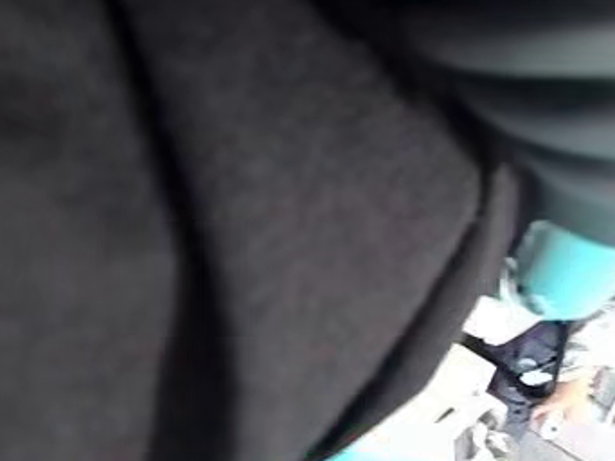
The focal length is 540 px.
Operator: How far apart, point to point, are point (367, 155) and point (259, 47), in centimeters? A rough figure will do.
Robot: 2
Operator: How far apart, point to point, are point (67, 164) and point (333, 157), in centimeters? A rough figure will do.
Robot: 3
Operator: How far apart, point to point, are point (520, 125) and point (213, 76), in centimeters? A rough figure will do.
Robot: 4
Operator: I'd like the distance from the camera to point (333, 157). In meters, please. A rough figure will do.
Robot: 0.07
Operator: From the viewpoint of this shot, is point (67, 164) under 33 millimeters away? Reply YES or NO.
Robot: NO
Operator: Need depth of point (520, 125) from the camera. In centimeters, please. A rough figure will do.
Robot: 8
